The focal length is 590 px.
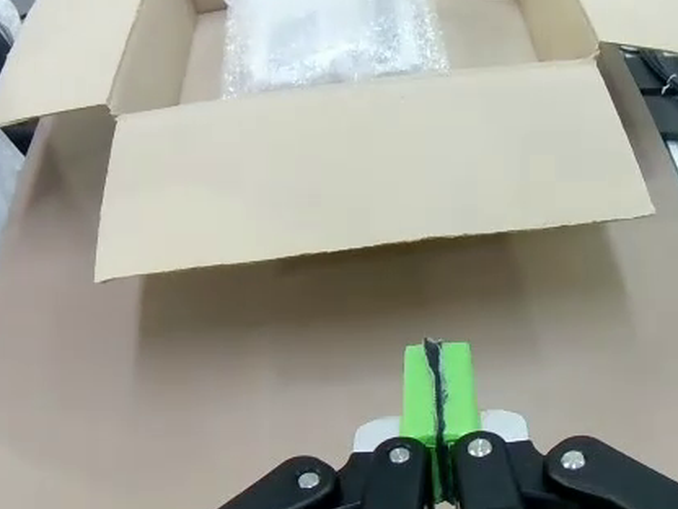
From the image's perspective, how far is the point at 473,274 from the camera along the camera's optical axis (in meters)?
0.411

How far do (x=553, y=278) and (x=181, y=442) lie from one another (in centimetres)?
28.2

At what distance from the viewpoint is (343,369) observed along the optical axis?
39.0 cm

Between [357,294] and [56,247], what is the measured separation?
26.6cm

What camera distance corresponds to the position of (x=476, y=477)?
0.314 feet

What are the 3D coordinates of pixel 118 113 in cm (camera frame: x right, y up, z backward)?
(-16.6, 10.2, -41.1)

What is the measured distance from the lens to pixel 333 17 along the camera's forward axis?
0.455m

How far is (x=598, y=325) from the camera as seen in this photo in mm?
376

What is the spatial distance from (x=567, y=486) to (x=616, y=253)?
1.169 ft

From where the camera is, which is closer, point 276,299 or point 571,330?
point 571,330

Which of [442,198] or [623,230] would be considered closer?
[442,198]

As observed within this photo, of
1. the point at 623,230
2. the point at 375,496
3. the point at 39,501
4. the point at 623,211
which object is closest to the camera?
the point at 375,496

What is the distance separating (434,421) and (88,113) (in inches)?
21.31

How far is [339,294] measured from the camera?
16.44 inches

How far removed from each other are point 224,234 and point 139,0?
26.0 centimetres

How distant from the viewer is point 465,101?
363 mm

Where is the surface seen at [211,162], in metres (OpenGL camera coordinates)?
(-0.082, 0.057, -0.365)

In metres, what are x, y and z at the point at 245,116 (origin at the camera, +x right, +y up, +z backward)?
(-0.063, 0.090, -0.380)

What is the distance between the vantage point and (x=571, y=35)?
0.417m

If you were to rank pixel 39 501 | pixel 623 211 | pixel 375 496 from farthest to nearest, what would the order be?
pixel 39 501 > pixel 623 211 > pixel 375 496

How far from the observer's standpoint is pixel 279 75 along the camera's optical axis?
1.423 ft

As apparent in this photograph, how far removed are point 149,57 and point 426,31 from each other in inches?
9.30

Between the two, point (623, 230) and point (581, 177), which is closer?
point (581, 177)
